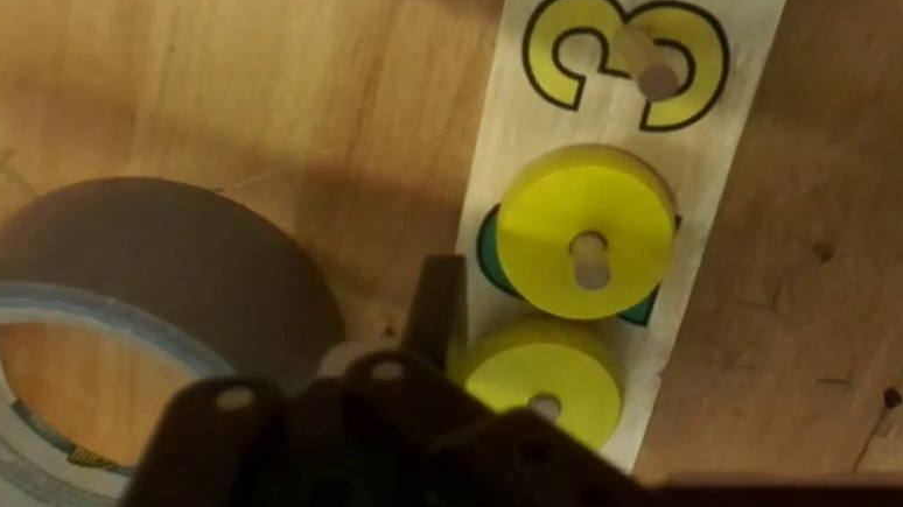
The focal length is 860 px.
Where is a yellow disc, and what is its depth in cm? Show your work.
Pixel: (586, 191)
Endpoints: (496, 231), (673, 231)
Apparent span = 673 - 496 = 177 px
Physical span: about 3.8 cm
Distance from the camera = focal length * physical span / apparent span = 860 * 3.8 / 177 = 18.5 cm
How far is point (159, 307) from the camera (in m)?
0.153
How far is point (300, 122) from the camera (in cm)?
18.6
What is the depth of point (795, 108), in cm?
18.6
